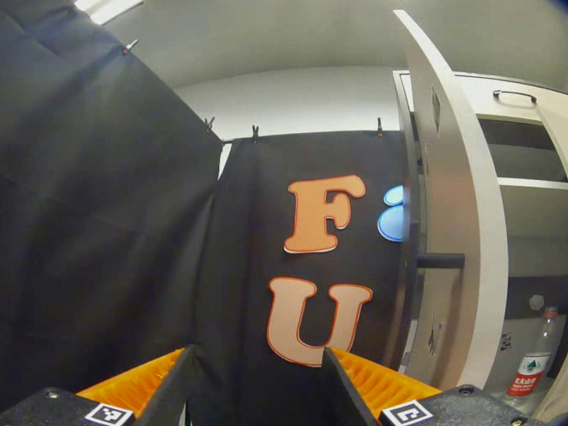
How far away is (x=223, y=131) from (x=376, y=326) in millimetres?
1156

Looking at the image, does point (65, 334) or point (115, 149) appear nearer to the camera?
point (65, 334)

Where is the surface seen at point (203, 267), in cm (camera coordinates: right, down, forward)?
(-26.7, 20.7, 84.8)

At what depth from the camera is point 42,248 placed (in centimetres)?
36.5

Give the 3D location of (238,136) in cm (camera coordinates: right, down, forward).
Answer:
(-20.8, -41.0, 120.5)

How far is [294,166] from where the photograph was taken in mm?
1025

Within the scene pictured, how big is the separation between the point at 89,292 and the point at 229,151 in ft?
2.868

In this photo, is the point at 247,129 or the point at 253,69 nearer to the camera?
the point at 247,129

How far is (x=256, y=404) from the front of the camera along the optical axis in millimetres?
706

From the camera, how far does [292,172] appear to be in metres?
1.016

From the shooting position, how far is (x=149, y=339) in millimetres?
592

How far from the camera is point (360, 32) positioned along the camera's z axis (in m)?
1.214

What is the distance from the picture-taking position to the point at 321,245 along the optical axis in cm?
86.7

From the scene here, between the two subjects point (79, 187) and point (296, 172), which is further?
point (296, 172)

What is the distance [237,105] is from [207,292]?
1.205 meters

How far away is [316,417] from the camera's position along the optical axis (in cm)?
65.4

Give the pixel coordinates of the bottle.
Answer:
[531, 364]

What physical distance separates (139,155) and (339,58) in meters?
1.462
